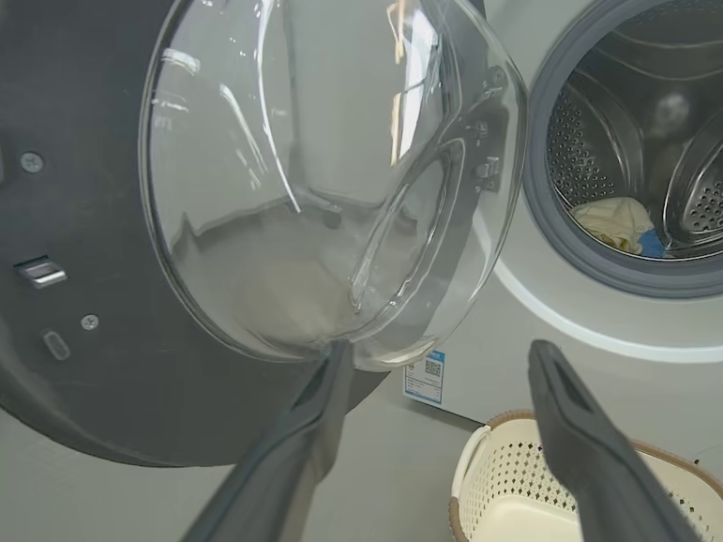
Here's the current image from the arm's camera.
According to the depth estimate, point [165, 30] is 22.4 cm from the camera.
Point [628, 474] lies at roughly 6.1 cm from the camera.
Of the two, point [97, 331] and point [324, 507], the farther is point [324, 507].
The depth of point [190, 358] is 28.4 cm.
